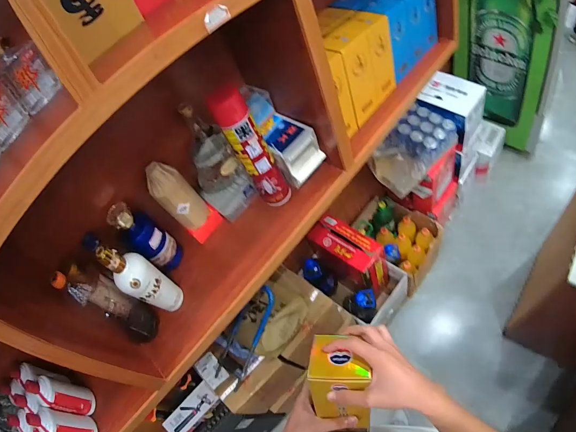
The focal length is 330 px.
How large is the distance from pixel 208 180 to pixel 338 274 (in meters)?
0.854

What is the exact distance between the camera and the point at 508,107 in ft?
4.799

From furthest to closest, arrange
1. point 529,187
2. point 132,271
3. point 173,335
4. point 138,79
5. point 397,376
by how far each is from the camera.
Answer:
point 529,187, point 173,335, point 132,271, point 397,376, point 138,79

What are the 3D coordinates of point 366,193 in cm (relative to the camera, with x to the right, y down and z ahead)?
(38.0, -10.6, 157.9)

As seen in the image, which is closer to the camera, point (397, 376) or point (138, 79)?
point (138, 79)

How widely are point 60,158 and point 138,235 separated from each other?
0.358 m

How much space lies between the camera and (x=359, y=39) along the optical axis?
648mm

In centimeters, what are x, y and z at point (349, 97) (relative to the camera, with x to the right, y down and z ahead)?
(13.9, -27.1, 72.1)

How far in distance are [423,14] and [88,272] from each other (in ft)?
3.641

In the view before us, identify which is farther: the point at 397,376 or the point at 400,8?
the point at 400,8

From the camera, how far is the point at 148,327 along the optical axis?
2.135 ft

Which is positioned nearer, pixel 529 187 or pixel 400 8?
pixel 400 8

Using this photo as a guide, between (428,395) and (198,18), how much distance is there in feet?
1.758

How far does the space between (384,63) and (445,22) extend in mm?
358

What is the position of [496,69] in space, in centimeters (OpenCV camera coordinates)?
(110.4, -76.2, 138.7)

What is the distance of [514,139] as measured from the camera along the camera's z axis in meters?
1.584

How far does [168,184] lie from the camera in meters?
0.641

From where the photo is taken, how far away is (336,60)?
2.061ft

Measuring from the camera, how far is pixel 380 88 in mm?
803

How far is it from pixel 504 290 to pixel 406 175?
85.3 centimetres

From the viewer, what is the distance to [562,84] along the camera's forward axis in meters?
1.964

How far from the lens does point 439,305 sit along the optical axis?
1589 mm

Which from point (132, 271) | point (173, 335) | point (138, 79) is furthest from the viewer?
point (173, 335)
